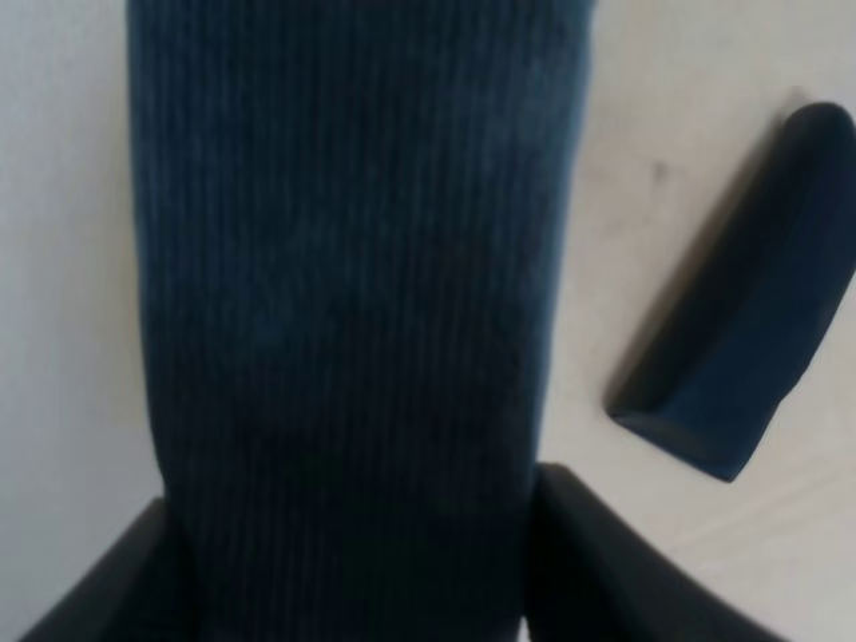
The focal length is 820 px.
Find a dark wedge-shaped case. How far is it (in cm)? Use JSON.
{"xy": [736, 314], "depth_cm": 35.8}
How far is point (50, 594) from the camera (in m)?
0.303
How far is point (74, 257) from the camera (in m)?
0.311
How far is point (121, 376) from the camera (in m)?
0.313
